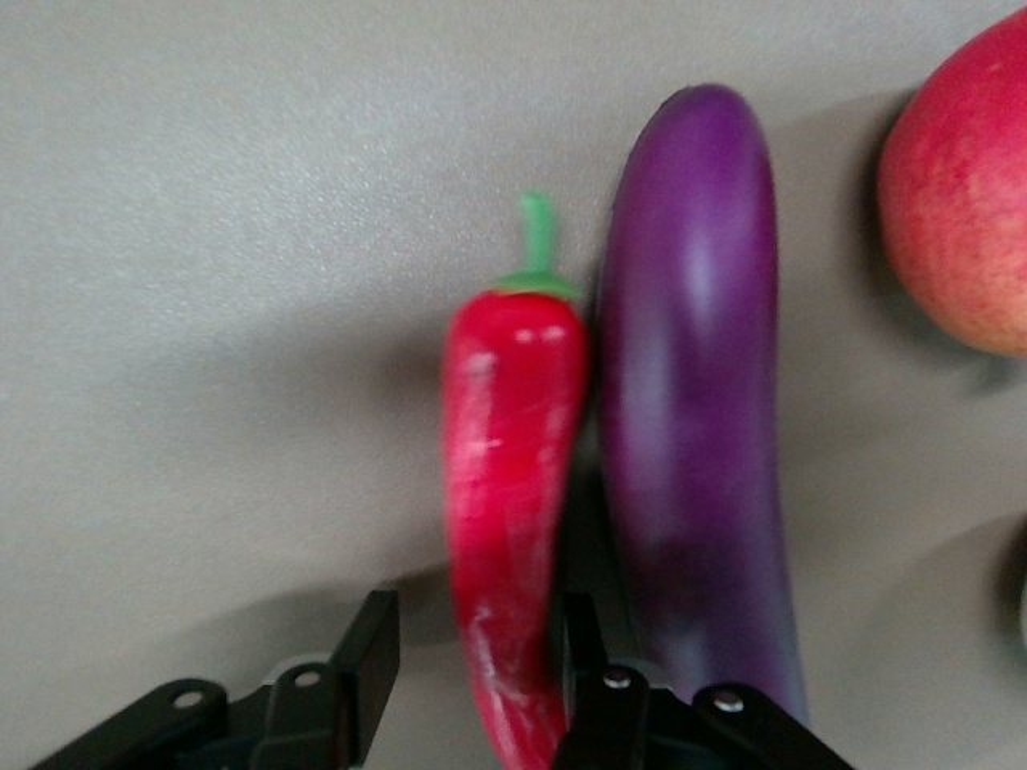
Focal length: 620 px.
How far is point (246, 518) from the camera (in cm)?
15.0
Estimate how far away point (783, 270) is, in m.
0.163
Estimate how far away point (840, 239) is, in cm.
16.4
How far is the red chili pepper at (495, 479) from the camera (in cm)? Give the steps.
Physical size ≈ 2.7 cm
Opposite edges: (443, 477), (566, 483)
Size in the image = √((566 - 443)² + (483 - 477)²) = 123 px
Distance = focal length · physical size / size in the image = 620 · 2.7 / 123 = 13.6 cm
